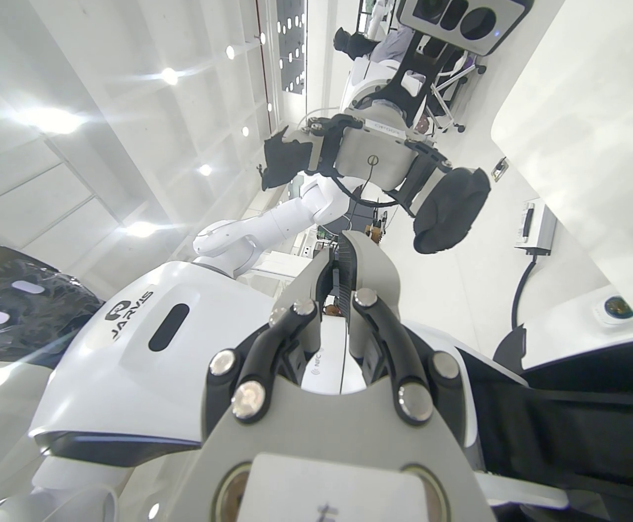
- I want to know how far point (522, 312) is from the camera. Answer in cm. Number only.
= 110.9
- is point (93, 99) more distant from the lens than point (557, 174)
= yes
- Say how far point (90, 108) is from point (93, 99). Answer in cm. Number only.
= 14.5
- I need to know: is point (331, 158) over 8 centimetres from the camera?
= yes
- checking depth order, point (90, 108) or point (558, 447) nearer the camera?
= point (558, 447)
- If I'm looking through this camera, how far away is point (149, 379) (cm)? Number only.
= 28.3
- Find the real distance, not the image one, between point (149, 379) and point (557, 174). Answer in cm. Number only.
= 63.3
